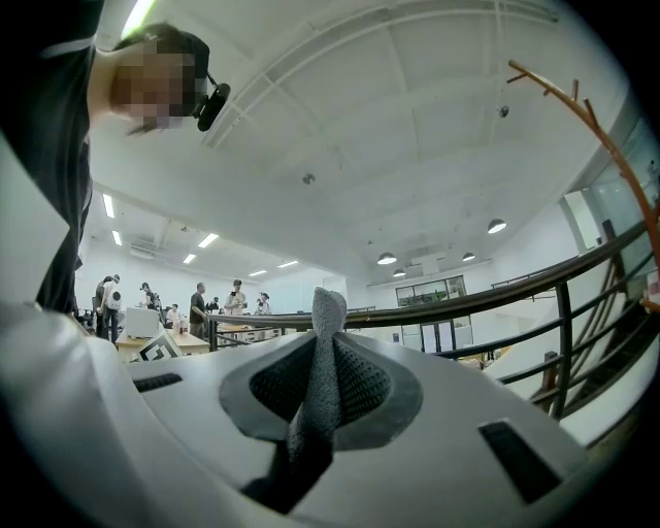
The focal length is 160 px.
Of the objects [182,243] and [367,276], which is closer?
[182,243]

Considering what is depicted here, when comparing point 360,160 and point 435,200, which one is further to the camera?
point 435,200

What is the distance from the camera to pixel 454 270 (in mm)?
5447

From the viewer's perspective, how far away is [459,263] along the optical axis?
532.8 cm

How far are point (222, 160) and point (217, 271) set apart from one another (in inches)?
225.64

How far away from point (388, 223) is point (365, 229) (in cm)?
75.1

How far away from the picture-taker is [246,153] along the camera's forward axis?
225.3 centimetres

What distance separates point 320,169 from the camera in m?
2.881

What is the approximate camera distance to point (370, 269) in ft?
22.352

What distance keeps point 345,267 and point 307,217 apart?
228.6 cm

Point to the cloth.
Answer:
(318, 383)

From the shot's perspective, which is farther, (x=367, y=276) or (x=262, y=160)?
(x=367, y=276)

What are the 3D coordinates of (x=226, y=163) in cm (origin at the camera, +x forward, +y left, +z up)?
(208.2, 164.3, 156.0)

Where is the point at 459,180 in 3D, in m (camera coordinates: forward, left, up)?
(2.938, -3.303, 1.914)

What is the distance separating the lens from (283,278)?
6.556 meters

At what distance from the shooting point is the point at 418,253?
6049 millimetres

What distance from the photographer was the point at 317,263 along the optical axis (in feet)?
13.083

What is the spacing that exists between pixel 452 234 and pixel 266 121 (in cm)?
686.2
